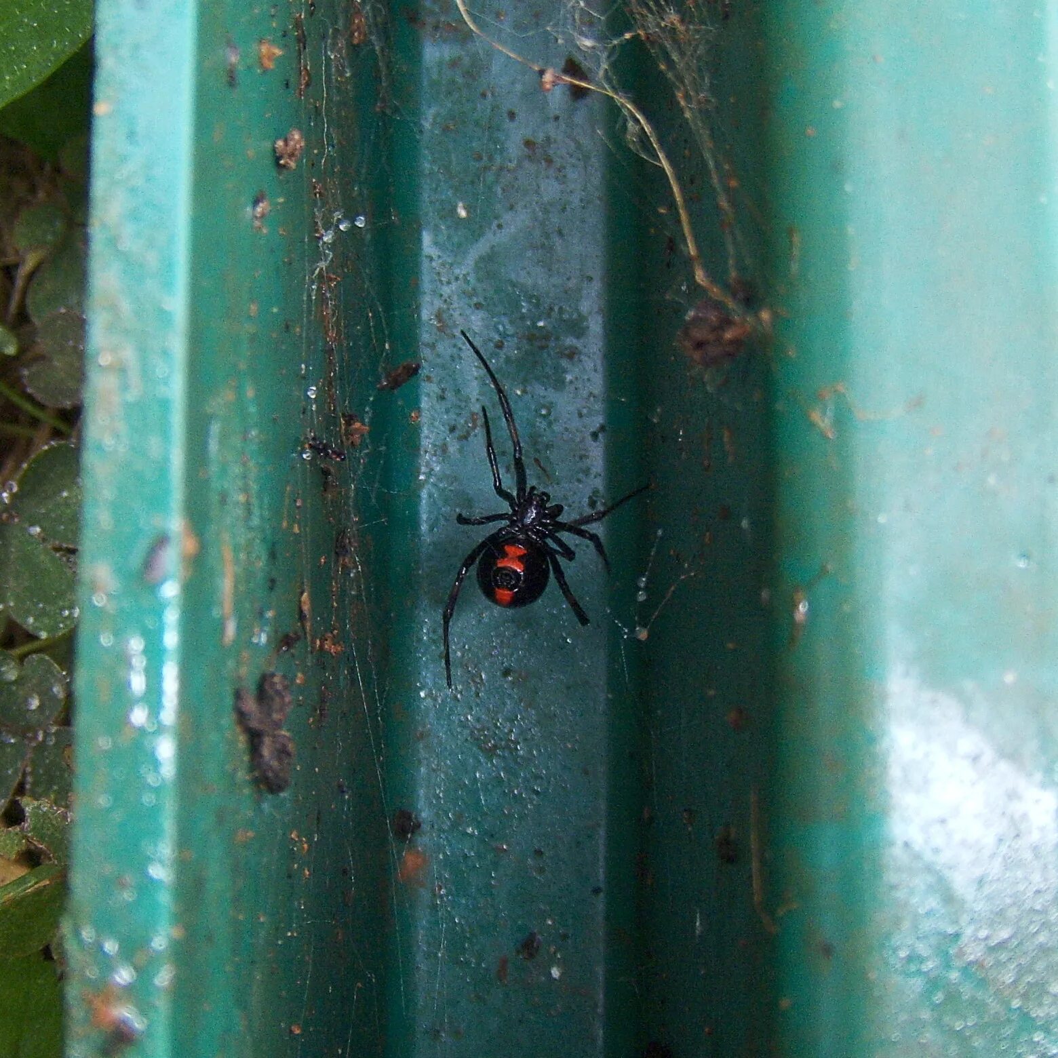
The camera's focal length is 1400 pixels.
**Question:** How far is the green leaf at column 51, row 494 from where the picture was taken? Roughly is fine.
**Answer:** I'd estimate 18 centimeters.

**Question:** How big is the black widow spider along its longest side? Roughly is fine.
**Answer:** About 4 centimeters, I think.

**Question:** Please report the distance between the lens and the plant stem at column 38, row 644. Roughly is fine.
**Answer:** It's roughly 18 centimeters from the lens.

